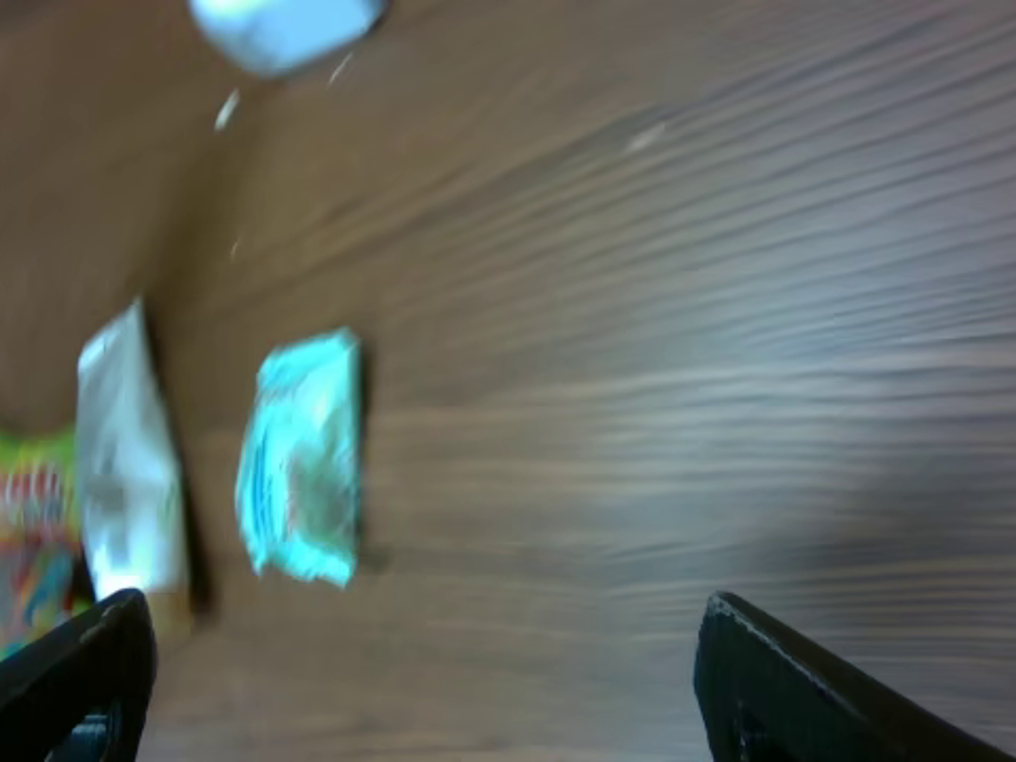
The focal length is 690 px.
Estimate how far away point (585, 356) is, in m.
0.317
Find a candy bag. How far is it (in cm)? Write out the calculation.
Pixel: (297, 485)
Edges: (297, 346), (297, 576)
Apparent size = 576 - 346 = 230 px
Real size ≈ 12.3 cm
Distance from the camera = focal length · real size / apparent size = 690 · 12.3 / 230 = 36.9 cm
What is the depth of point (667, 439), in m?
0.297
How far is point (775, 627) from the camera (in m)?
0.080
